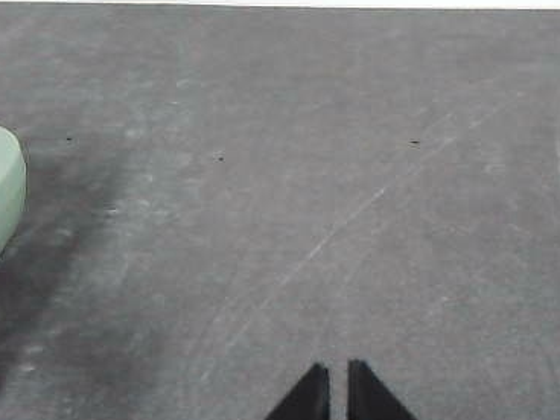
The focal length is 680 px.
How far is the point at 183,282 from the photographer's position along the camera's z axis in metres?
0.33

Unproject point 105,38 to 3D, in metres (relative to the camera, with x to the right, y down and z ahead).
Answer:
(-0.149, -0.147, 0.610)

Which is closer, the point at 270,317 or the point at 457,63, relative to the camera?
the point at 270,317

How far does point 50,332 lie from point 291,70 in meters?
0.31

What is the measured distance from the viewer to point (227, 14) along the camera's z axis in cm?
66.5

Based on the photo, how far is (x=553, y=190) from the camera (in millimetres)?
390

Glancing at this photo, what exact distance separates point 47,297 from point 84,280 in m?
0.02

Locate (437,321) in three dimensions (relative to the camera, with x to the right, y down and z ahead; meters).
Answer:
(0.070, 0.050, 0.301)

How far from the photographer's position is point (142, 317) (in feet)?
1.02

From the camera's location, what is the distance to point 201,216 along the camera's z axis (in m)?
0.38

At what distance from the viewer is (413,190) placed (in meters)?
0.39

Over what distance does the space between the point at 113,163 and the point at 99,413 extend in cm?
19.5

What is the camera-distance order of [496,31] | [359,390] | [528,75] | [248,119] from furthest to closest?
[496,31] → [528,75] → [248,119] → [359,390]

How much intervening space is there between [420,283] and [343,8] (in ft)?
1.41

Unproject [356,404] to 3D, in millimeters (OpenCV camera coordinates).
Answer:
(12, 29, 103)

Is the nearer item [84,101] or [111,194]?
[111,194]

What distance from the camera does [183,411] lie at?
0.871ft

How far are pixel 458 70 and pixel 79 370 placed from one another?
1.268 feet

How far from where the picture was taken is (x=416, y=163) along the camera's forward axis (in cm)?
42.0

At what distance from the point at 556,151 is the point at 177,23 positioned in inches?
14.58

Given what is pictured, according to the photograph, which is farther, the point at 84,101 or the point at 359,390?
the point at 84,101

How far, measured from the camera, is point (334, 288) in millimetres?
323

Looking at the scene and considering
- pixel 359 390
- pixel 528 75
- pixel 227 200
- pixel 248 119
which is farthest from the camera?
pixel 528 75
